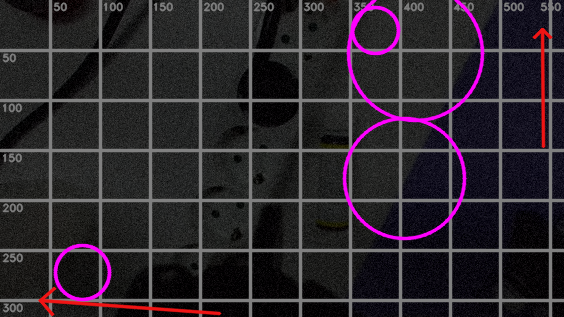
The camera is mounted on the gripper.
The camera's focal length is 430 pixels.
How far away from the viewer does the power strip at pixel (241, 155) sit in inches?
11.5
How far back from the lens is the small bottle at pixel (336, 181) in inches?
11.1
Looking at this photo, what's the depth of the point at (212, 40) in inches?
12.1
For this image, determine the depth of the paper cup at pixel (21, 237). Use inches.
10.3
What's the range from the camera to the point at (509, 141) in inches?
11.1
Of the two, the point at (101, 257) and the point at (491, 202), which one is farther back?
point at (101, 257)
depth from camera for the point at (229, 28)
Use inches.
12.0
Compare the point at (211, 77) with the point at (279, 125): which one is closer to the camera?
point at (279, 125)
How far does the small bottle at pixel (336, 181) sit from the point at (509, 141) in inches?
4.8
